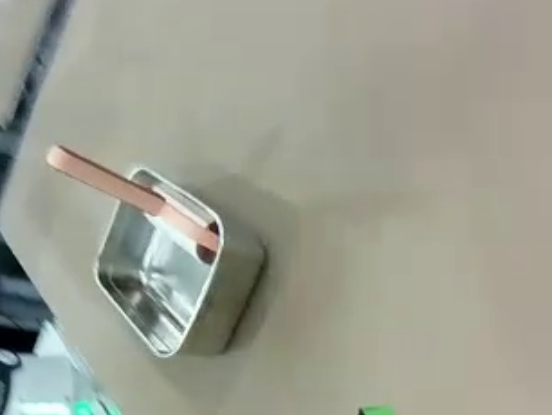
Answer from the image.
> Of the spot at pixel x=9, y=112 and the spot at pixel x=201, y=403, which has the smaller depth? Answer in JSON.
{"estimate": "spot at pixel x=201, y=403"}
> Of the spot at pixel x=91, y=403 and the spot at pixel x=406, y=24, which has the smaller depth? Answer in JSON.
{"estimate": "spot at pixel x=406, y=24"}
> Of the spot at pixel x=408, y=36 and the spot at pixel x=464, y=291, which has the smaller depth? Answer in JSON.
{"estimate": "spot at pixel x=464, y=291"}
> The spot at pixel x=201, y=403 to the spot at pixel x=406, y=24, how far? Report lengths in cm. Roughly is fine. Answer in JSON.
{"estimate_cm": 36}
